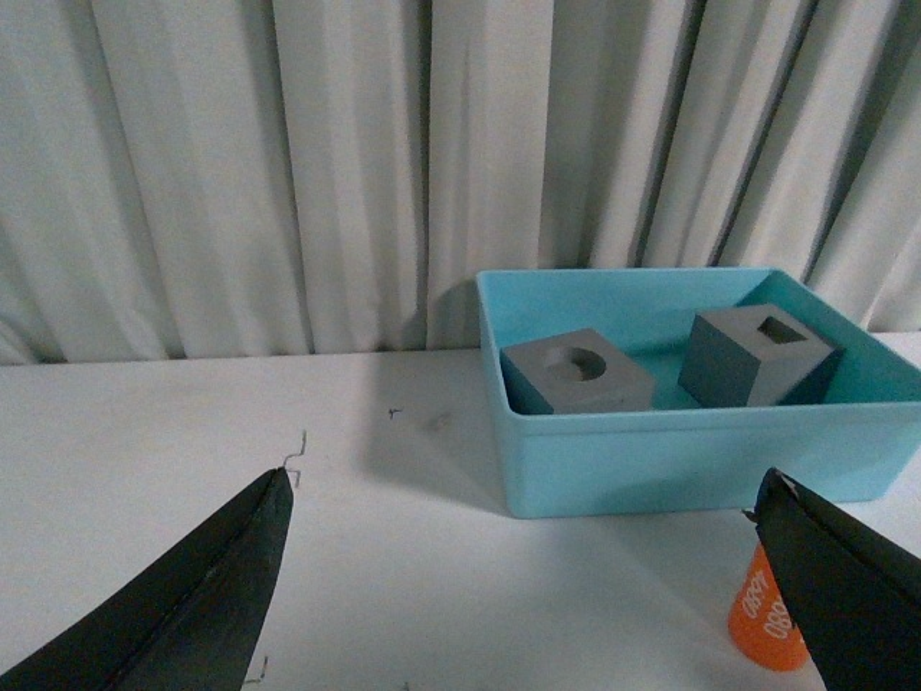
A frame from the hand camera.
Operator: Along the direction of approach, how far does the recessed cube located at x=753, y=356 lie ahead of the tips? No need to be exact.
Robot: Approx. 34 cm
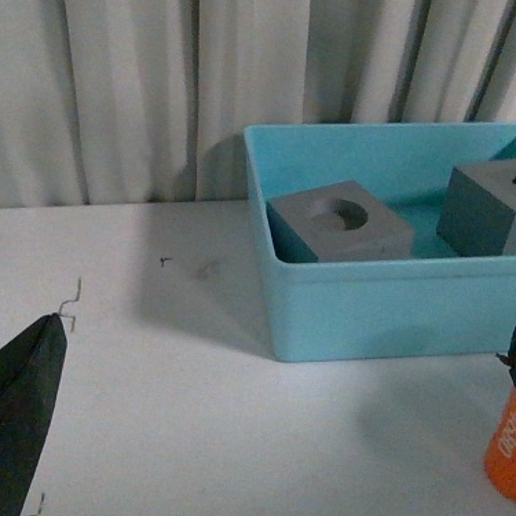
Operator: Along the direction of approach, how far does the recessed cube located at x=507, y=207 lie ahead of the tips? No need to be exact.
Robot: Approx. 34 cm
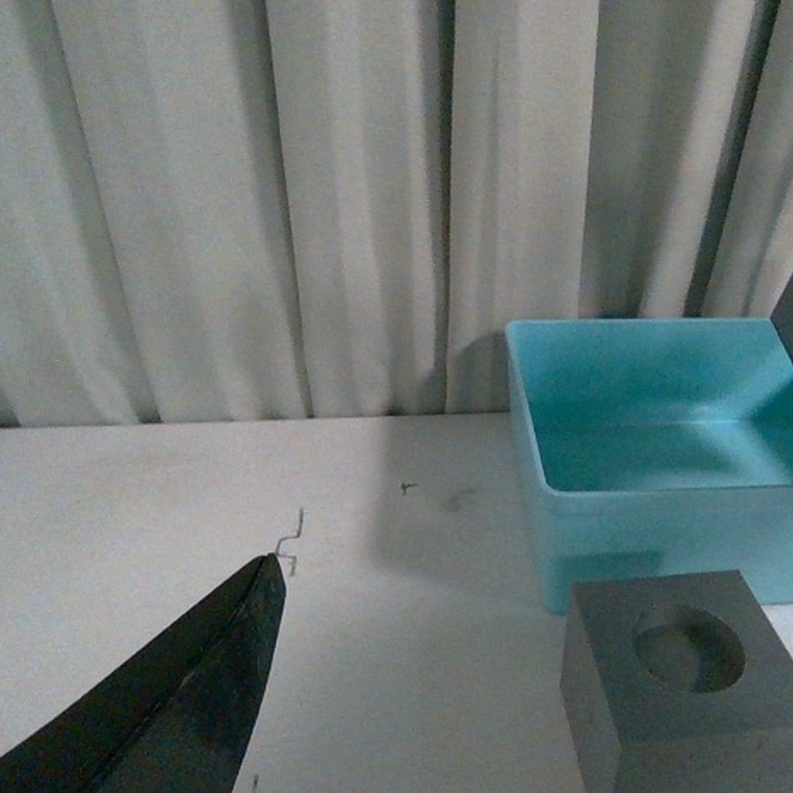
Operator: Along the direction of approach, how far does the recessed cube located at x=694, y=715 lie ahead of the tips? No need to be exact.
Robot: Approx. 10 cm
